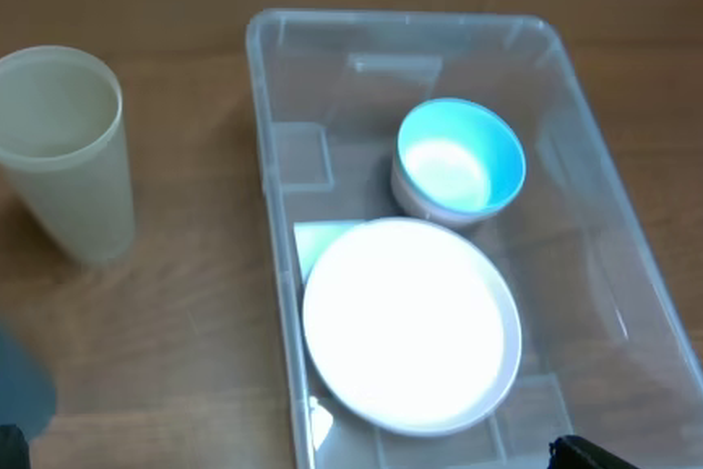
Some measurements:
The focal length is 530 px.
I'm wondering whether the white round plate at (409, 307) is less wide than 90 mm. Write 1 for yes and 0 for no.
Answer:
0
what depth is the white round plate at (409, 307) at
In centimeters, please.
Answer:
45.8 cm
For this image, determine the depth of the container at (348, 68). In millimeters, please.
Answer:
473 mm
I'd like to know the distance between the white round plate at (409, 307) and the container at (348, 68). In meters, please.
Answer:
0.220 m
